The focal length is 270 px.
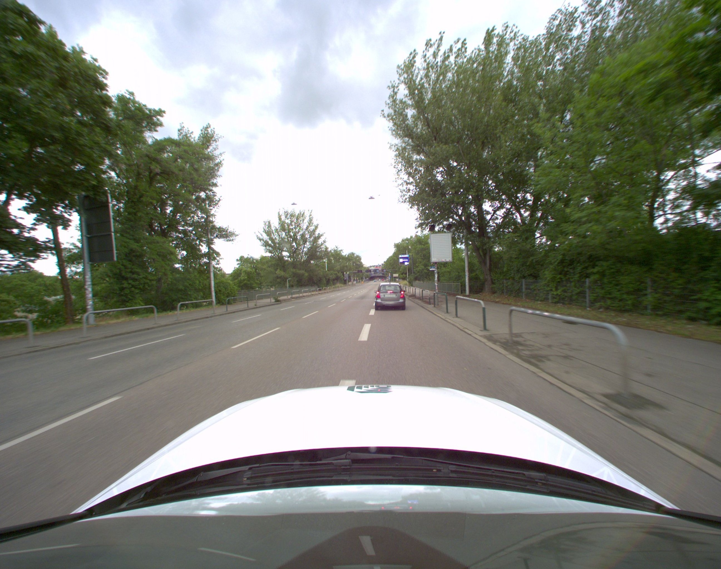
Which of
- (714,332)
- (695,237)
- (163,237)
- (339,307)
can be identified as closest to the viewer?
(714,332)

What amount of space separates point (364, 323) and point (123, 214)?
16.9m

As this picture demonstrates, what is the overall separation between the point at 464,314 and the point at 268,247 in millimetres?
47967

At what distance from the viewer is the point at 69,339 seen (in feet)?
30.1

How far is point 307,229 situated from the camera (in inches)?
2232

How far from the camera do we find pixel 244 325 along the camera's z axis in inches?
430

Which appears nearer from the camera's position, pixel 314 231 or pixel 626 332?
pixel 626 332

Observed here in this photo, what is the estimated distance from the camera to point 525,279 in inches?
623

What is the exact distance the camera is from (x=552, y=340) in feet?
20.6

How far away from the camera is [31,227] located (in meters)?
10.3

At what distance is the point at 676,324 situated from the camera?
6731mm

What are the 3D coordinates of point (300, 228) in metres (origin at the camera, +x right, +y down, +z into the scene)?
(-13.56, -11.14, 56.17)

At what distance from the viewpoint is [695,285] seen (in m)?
6.99

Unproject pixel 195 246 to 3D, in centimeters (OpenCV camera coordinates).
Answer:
(-1569, -333, 2494)

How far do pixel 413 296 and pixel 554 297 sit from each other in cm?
1278

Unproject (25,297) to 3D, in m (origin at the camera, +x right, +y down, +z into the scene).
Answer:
(-21.01, 0.89, 16.69)

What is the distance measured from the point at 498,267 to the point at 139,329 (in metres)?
22.7

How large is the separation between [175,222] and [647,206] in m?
28.5

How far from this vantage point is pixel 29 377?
5042 millimetres

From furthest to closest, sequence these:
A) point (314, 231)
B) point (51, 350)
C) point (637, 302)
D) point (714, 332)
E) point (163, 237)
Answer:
point (314, 231)
point (163, 237)
point (637, 302)
point (51, 350)
point (714, 332)

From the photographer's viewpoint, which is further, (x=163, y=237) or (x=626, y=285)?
(x=163, y=237)

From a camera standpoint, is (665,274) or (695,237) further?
(665,274)

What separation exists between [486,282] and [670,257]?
43.0 ft
